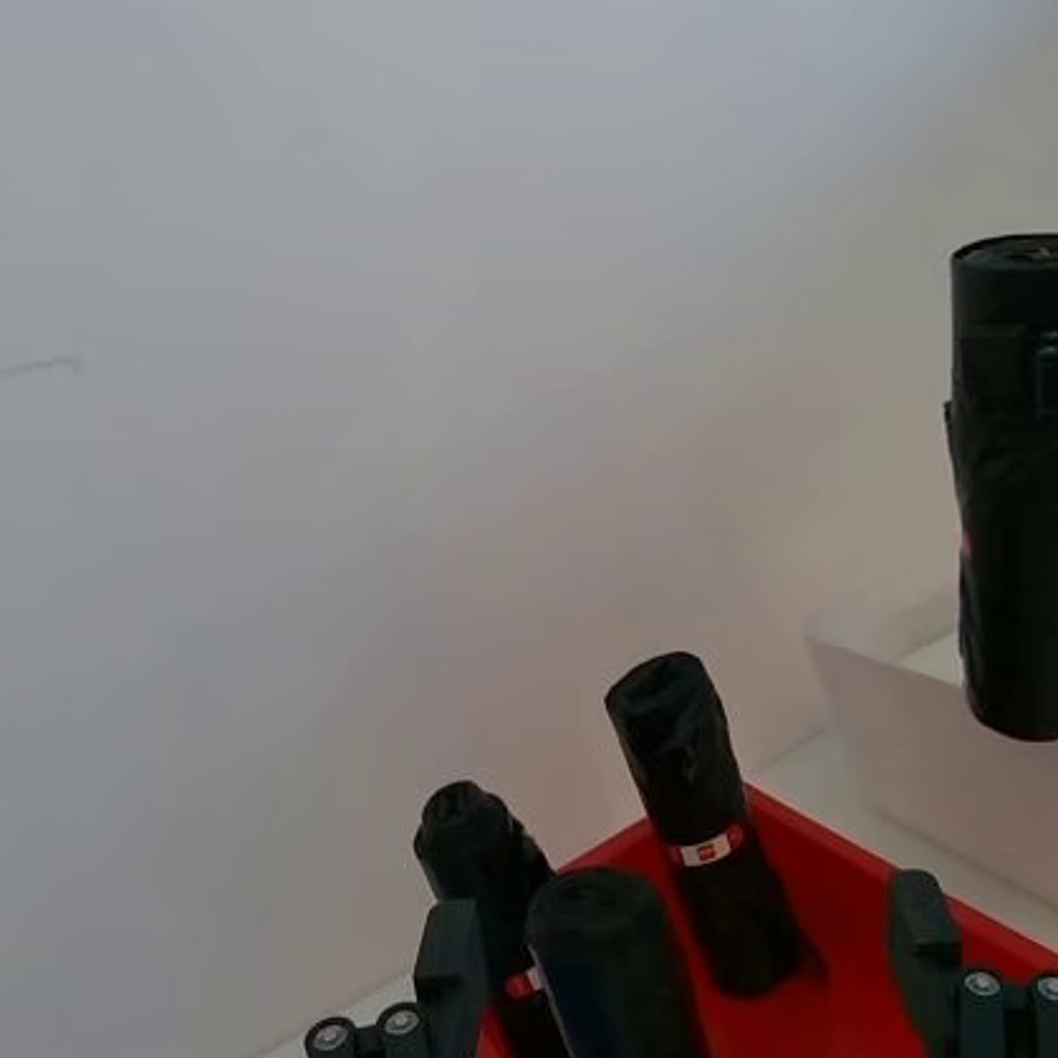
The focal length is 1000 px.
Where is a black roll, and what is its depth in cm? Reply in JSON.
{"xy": [602, 935], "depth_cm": 26.5}
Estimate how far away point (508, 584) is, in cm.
52.7
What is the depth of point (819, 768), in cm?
61.4
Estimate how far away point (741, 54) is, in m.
0.54
